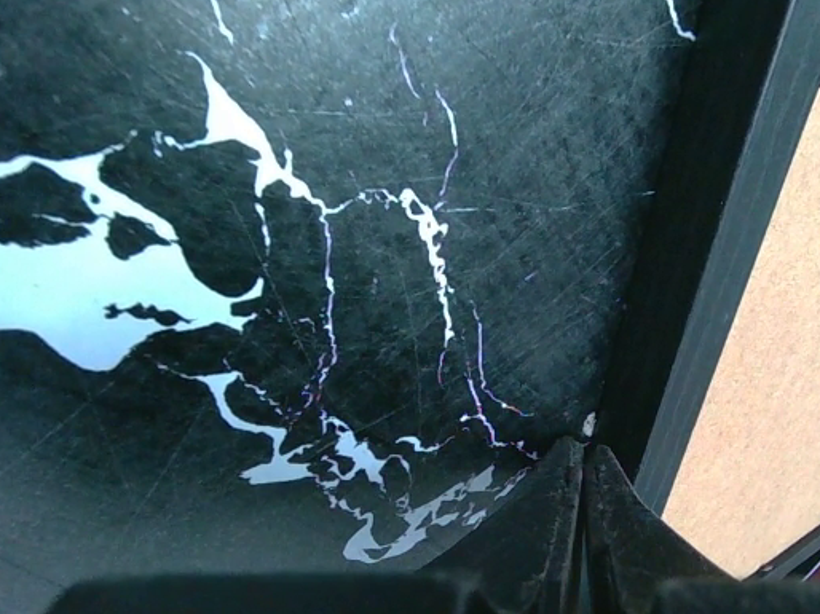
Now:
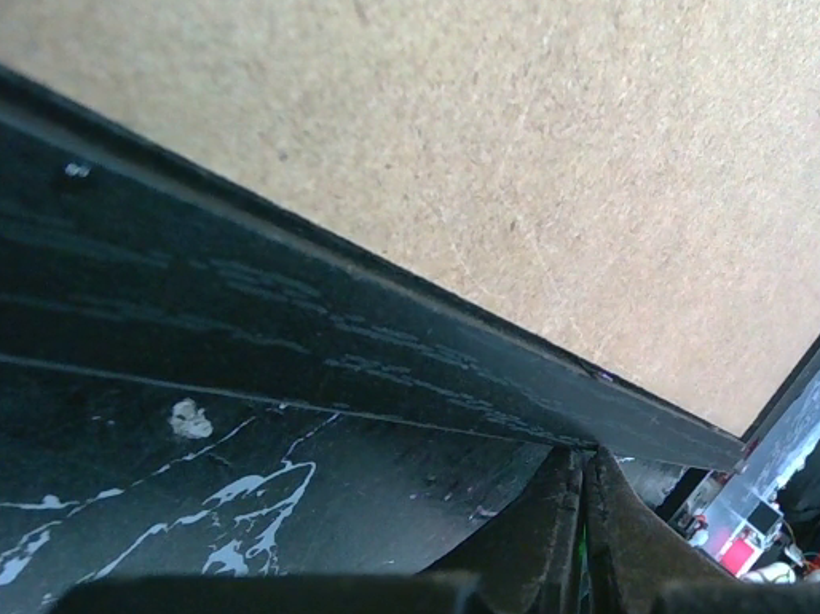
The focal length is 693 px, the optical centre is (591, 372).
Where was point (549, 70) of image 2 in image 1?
[784, 260]
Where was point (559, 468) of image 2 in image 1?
on the gripper
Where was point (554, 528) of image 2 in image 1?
on the gripper
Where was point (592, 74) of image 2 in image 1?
[802, 261]
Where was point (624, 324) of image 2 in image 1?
[786, 412]
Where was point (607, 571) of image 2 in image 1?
on the gripper
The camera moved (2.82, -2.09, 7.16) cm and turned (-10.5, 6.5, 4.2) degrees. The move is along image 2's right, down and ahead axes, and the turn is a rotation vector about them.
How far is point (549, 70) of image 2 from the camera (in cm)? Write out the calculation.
Same point in image 1: (784, 260)
Lens distortion: small
Corrected for the turn = (784, 260) rotated by (10.5, -6.5, -4.2) degrees = (695, 117)
Shift in x = 695 - 549 = 146 px
Pixels from centre = 695 - 591 = 104 px
Depth = (focal length * move right - pixels from centre * move ahead) / shift = (693 * 2.82 - 104 * 7.16) / 146 = (1954.26 - 744.64) / 146 = 1209.62 / 146 = 8.3 cm
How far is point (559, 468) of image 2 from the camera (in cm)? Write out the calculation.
Same point in image 1: it moves with the camera, so can't triangulate
Estimated depth ≈ 12.5 cm
